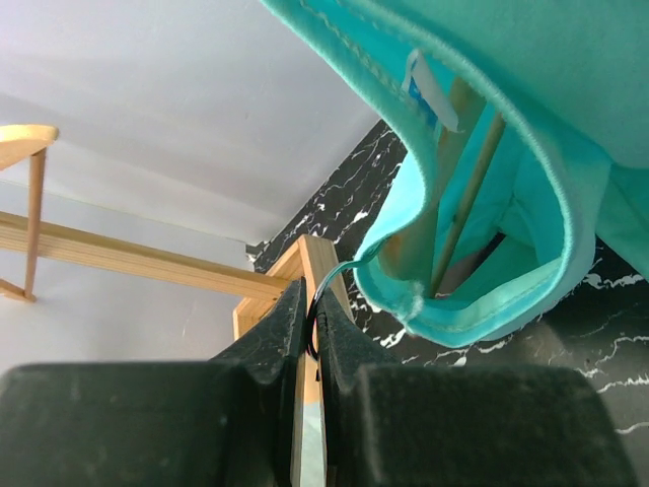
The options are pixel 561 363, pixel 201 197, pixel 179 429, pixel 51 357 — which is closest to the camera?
pixel 179 429

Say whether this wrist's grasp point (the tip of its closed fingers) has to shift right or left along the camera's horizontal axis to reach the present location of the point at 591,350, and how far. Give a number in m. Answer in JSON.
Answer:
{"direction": "right", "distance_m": 0.203}

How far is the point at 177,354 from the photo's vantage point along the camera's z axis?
2.114 feet

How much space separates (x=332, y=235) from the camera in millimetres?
592

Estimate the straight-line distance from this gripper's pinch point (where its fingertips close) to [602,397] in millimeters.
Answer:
254

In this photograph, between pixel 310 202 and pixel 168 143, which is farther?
pixel 310 202

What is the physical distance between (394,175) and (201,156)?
0.996 feet

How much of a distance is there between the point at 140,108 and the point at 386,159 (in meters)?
0.336

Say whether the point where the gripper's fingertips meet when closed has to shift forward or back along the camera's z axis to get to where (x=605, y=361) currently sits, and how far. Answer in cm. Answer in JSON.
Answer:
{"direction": "forward", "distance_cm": 13.0}

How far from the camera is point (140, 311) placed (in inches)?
25.48

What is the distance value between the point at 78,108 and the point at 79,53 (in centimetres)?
8.2

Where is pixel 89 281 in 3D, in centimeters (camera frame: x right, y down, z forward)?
(-36.1, 5.6, 62.7)

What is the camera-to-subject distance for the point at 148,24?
1.442 feet

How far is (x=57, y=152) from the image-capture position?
57.5 cm

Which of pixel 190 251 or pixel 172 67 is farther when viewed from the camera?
pixel 190 251

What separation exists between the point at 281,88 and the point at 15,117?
35.0 centimetres

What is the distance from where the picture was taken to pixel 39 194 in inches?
12.03

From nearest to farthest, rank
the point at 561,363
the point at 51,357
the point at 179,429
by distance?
the point at 179,429 → the point at 561,363 → the point at 51,357

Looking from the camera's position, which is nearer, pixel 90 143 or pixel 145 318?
pixel 90 143

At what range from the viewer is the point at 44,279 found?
58.9 cm

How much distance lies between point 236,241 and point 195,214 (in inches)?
4.82

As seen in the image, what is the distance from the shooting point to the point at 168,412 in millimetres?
31

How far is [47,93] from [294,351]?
0.567 metres

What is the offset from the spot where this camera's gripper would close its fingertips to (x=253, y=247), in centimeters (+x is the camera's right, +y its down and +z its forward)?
(-13.4, -1.7, 69.3)

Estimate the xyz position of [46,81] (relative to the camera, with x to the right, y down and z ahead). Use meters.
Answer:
(-0.330, -0.200, 0.479)

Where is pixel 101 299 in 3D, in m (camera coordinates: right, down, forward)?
(-0.339, 0.085, 0.622)

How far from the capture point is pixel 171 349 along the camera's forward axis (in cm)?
64.3
